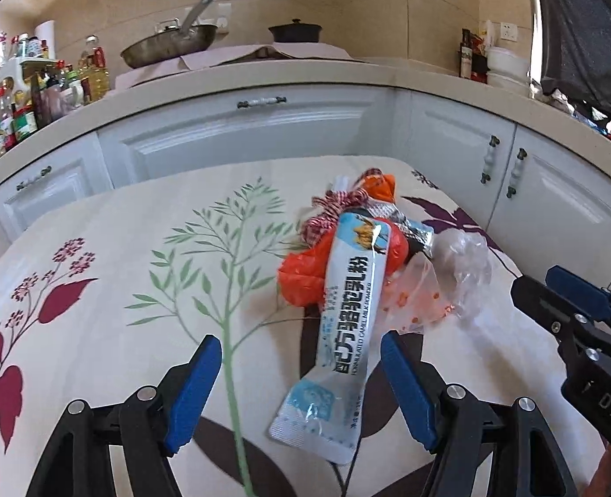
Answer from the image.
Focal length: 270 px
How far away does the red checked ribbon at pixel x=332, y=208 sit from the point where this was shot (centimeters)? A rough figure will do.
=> 23 centimeters
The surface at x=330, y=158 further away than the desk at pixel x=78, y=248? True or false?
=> true
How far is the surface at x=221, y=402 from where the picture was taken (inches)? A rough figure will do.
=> 5 inches
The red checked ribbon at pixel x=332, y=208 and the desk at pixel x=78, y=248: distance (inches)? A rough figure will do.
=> 12 inches
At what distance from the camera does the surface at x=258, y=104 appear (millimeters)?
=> 556 millimeters
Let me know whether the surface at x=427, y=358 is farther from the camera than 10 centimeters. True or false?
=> true
